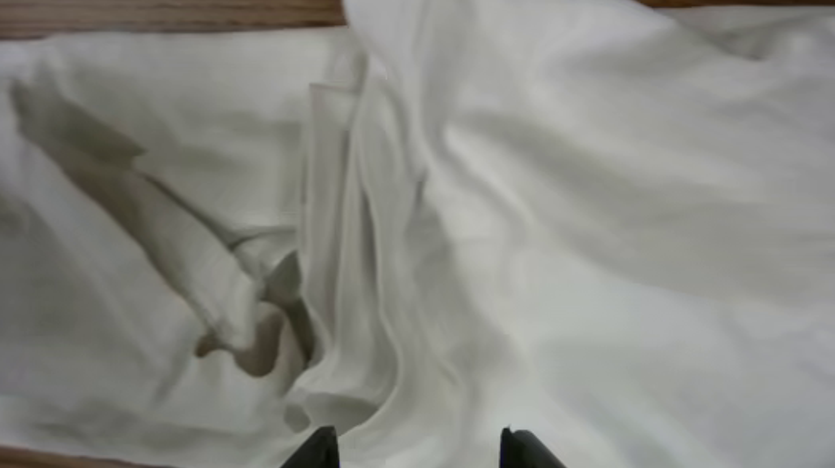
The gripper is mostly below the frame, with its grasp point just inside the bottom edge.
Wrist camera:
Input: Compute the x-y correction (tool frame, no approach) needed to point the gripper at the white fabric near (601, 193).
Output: 49 millimeters right; 27 millimeters up
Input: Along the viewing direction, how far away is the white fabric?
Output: ~149 millimeters
